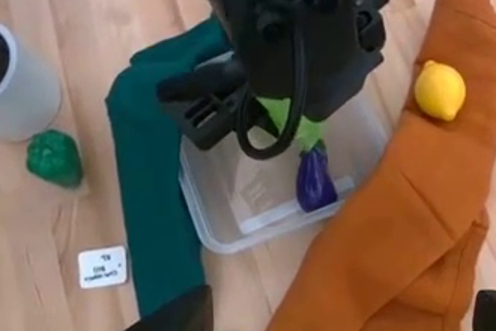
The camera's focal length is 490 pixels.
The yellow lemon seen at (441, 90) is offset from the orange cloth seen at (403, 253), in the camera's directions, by 4.4 cm right, 14.2 cm up and 4.5 cm forward.
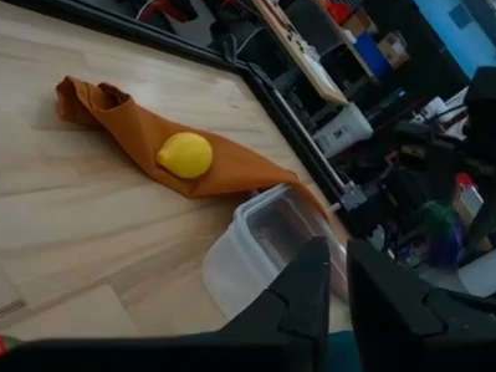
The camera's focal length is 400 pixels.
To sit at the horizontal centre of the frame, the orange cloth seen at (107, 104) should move right.
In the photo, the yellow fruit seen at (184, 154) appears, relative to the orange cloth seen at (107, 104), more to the right.
